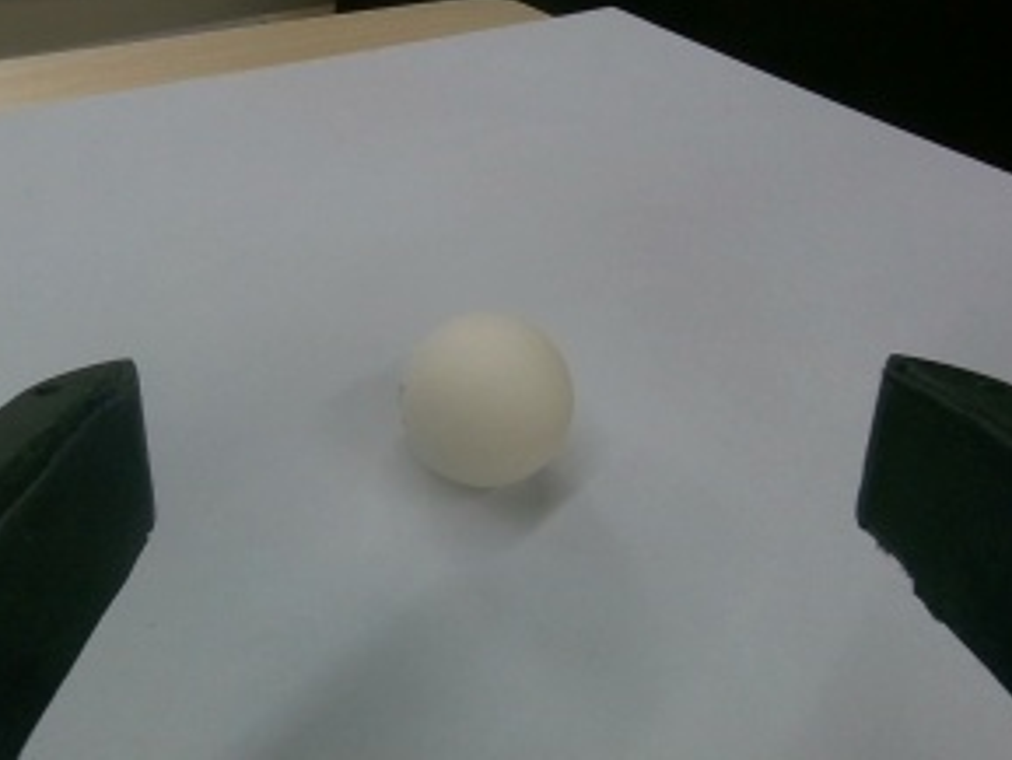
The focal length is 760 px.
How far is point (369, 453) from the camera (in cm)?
18.6
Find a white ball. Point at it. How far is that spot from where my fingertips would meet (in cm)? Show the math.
Where the fingertips would meet: at (492, 390), depth ≈ 11.4 cm
White ball: at (484, 387), depth ≈ 16.1 cm
Forward = object depth - fingertip depth = 16.1 - 11.4 = 4.7 cm
Right of the fingertips ≈ 0.3 cm
Down from the fingertips ≈ 0.2 cm
Straight-line distance = sqrt(forward^2 + right^2 + down^2) = sqrt(4.7^2 + 0.3^2 + 0.2^2) = 4.7 cm
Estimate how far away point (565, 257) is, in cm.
26.5
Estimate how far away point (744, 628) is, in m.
0.163
